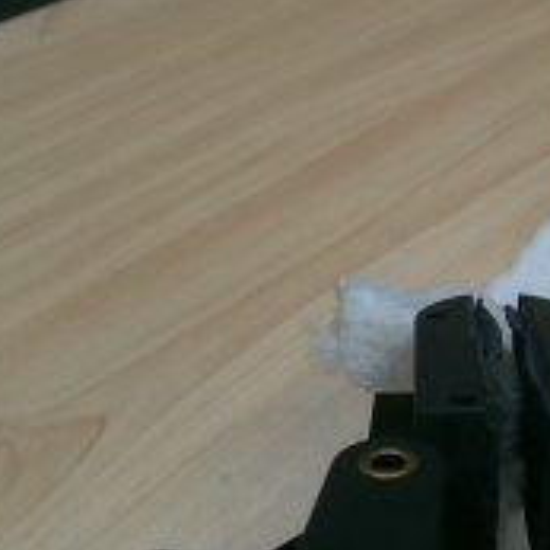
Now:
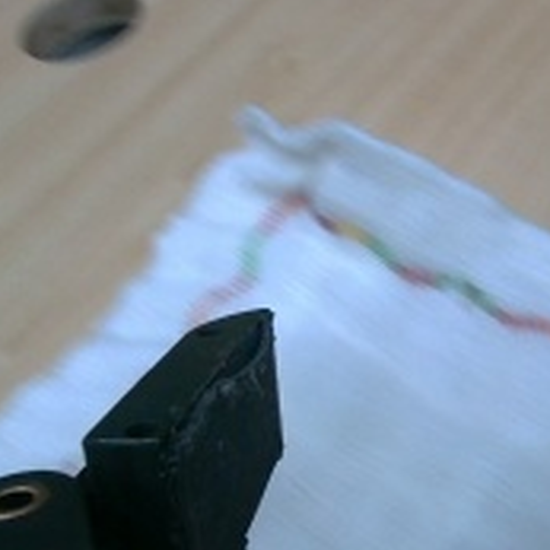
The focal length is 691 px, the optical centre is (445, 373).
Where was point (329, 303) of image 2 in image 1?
out of view
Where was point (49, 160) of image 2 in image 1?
out of view
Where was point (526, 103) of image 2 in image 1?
out of view
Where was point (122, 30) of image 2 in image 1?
out of view
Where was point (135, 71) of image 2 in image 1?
out of view
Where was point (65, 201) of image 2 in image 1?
out of view
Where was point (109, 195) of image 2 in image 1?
out of view
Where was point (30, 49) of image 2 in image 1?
out of view
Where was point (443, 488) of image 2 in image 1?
out of view
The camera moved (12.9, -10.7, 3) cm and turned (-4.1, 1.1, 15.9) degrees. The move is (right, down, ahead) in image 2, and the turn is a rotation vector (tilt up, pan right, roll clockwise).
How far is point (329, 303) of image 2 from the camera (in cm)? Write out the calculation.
Same point in image 1: out of view, so can't triangulate
Depth ≈ 20.0 cm
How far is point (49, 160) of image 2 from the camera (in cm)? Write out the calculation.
Same point in image 1: out of view, so can't triangulate
Depth ≈ 24.2 cm
